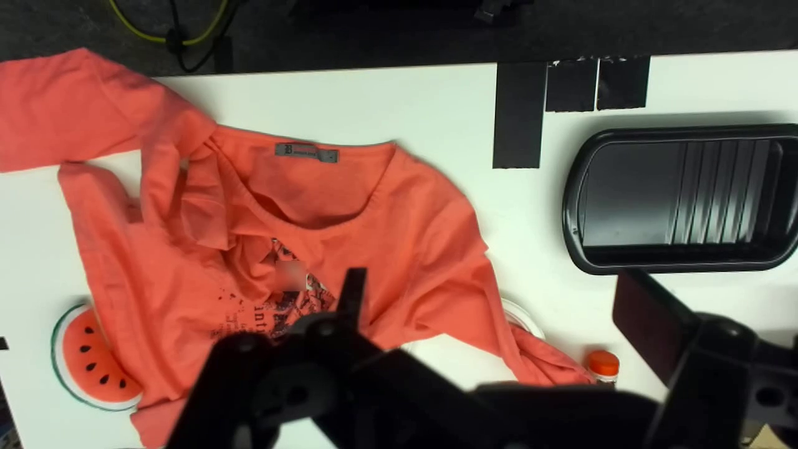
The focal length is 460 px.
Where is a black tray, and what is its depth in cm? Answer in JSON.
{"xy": [575, 206], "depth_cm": 46.8}
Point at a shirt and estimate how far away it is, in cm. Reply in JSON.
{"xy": [405, 199], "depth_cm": 48.9}
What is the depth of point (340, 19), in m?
1.178
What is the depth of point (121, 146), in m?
0.478
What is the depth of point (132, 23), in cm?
120.4
